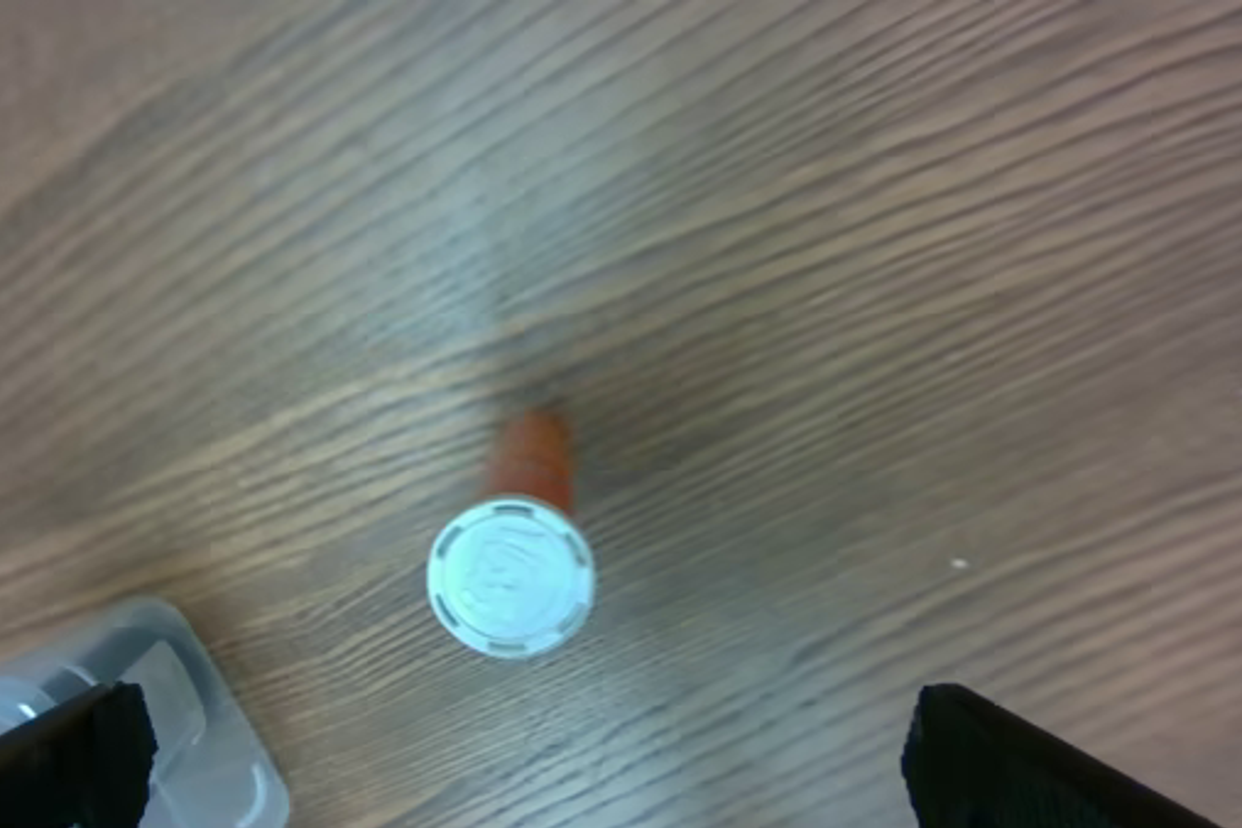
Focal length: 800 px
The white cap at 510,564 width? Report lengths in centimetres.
about 3.5 centimetres
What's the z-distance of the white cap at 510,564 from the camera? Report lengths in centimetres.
about 16.4 centimetres
